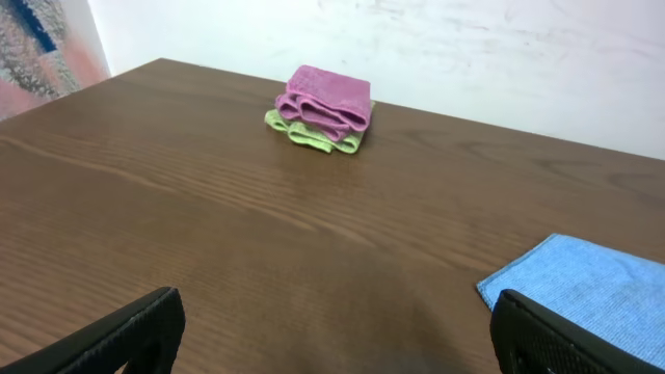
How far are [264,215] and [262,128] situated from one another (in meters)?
0.187

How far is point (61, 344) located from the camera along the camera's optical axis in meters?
0.062

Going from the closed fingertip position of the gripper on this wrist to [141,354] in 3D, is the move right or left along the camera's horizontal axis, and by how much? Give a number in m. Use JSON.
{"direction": "left", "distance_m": 0.045}

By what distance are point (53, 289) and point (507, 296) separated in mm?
321

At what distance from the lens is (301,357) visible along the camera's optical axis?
0.238 meters

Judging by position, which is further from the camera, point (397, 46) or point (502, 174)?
point (397, 46)

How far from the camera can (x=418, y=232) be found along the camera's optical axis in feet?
1.151

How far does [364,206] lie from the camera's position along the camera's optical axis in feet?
1.235

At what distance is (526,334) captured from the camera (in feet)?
0.259

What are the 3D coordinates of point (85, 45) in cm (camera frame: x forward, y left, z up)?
(75.2, 56.1, 32.0)

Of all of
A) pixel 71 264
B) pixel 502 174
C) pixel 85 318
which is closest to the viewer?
pixel 85 318

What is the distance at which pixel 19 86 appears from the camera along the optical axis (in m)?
0.655

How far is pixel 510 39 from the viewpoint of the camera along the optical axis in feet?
1.758

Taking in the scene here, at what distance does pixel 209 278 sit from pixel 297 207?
0.119 m

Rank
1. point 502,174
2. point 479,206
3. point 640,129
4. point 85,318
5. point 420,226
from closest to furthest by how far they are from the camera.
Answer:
point 85,318 < point 420,226 < point 479,206 < point 502,174 < point 640,129

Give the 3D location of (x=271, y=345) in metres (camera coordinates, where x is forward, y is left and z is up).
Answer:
(0.244, 0.046, -0.115)

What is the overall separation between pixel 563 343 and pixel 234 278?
259 mm

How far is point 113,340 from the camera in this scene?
6.7 cm

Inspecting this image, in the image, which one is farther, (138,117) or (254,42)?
(254,42)

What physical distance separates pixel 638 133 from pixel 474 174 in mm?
334

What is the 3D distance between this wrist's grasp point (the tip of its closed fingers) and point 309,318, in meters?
0.182

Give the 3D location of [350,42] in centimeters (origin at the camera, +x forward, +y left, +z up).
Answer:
(61.2, -2.9, 26.4)

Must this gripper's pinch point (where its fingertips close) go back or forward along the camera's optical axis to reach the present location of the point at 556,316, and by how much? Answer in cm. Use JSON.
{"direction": "back", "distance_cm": 1.9}

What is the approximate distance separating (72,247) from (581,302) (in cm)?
45.2

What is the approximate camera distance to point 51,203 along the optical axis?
1.097 ft

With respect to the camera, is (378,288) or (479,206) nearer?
(378,288)

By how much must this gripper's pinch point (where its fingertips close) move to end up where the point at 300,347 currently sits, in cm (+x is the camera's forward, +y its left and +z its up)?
(14.9, 2.4, -8.3)
